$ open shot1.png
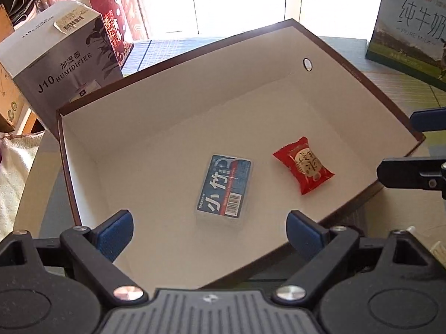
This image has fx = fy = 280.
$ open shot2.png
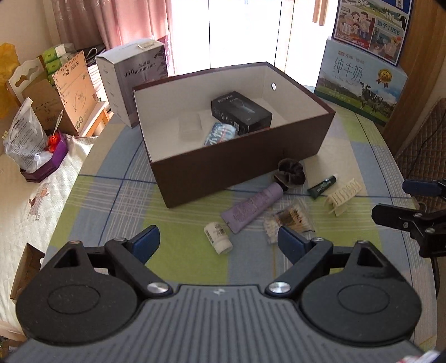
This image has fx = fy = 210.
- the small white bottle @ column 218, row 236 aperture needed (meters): 0.026
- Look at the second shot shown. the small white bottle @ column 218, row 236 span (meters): 0.051
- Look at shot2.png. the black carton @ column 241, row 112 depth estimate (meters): 0.440
